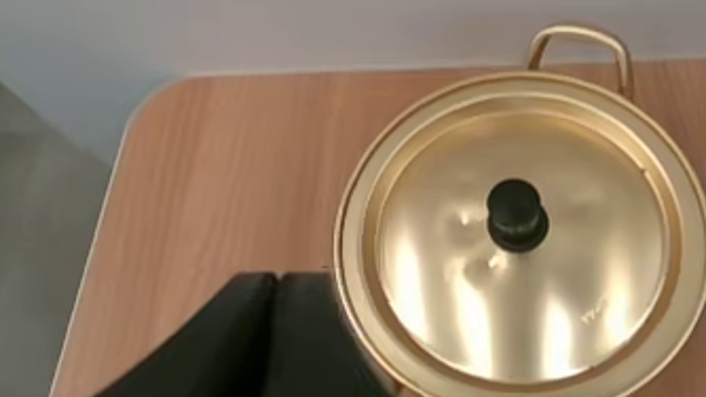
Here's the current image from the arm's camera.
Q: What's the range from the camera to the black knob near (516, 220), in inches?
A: Estimated at 13.8in.
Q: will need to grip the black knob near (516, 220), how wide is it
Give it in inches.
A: 1.0in, roughly.
